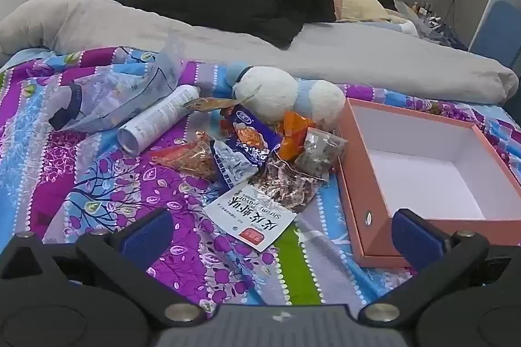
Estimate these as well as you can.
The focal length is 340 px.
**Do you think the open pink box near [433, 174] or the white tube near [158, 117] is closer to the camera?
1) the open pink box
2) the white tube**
2) the white tube

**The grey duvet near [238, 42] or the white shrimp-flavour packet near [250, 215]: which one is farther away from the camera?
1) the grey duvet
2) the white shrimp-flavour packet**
1) the grey duvet

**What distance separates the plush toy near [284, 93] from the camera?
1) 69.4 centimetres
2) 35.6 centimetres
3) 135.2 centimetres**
1) 69.4 centimetres

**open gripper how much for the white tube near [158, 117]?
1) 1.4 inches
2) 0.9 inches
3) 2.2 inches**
3) 2.2 inches

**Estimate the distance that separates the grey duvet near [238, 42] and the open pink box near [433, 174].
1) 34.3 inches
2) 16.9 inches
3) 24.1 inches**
3) 24.1 inches

